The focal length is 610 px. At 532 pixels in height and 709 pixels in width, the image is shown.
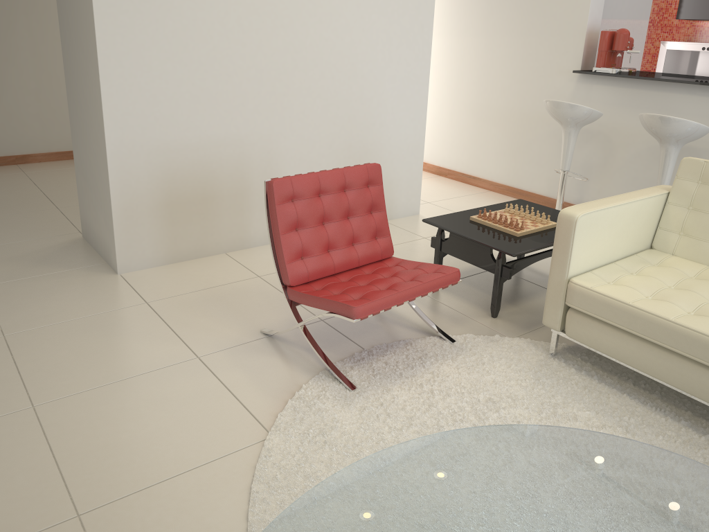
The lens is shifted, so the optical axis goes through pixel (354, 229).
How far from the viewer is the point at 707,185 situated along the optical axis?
3026 mm

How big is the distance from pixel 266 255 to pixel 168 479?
2.14m

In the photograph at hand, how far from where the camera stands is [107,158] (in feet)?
11.5

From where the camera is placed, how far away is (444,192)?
5905 millimetres

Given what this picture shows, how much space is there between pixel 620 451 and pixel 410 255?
2593 millimetres

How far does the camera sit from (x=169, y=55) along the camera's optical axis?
140 inches

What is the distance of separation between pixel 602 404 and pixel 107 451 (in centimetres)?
199

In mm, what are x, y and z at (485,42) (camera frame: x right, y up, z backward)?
(1238, 1765, -5783)

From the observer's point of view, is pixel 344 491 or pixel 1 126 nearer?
pixel 344 491

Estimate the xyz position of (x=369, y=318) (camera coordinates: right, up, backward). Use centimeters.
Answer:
(8, -48, -331)

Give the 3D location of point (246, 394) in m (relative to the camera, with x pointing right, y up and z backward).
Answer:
(-0.46, -0.70, -2.59)

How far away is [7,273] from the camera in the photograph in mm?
3691

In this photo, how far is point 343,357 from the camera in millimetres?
2914

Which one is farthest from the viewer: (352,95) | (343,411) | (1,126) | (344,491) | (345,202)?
(1,126)

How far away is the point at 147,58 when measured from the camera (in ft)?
11.5

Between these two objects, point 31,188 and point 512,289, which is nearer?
point 512,289

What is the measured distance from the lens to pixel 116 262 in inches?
146

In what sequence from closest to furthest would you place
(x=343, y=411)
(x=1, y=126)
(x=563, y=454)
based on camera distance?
1. (x=563, y=454)
2. (x=343, y=411)
3. (x=1, y=126)

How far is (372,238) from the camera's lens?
3.19m

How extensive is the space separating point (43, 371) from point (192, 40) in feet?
6.60

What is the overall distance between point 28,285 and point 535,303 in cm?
295

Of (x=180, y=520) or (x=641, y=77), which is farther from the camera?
(x=641, y=77)

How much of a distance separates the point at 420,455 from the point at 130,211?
8.64 ft
